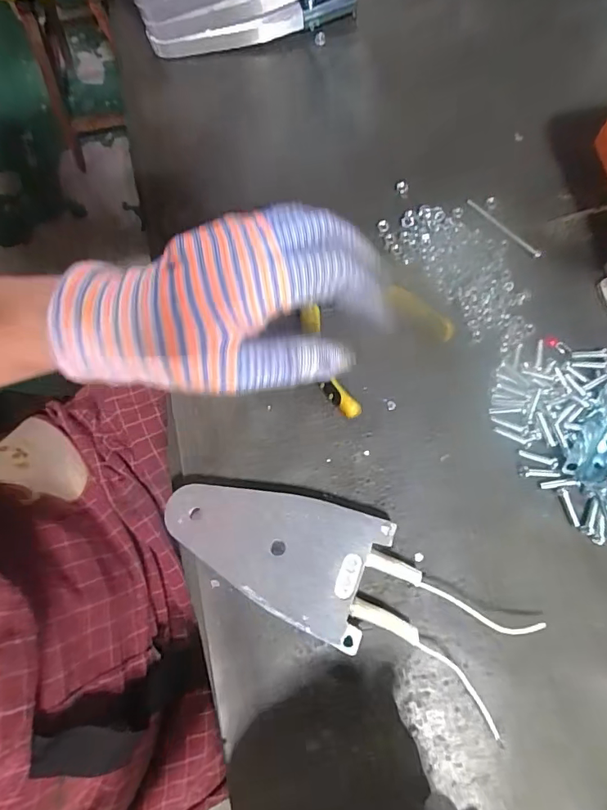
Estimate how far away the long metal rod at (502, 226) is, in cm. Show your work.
Opposite edges: (466, 201), (540, 257)
Actual size ≈ 6.5 cm
Apparent size = sqrt((540 - 466)^2 + (257 - 201)^2) = 93 px
Focal length ≈ 470 px
Depth = focal length * actual size / apparent size = 470 * 6.5 / 93 = 32.8 cm
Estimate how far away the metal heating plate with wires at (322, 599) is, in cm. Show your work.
Opposite edges: (164, 520), (480, 697)
Actual size ≈ 20.8 cm
Apparent size = sqrt((480 - 164)^2 + (697 - 520)^2) = 362 px
Depth = focal length * actual size / apparent size = 470 * 20.8 / 362 = 27.0 cm
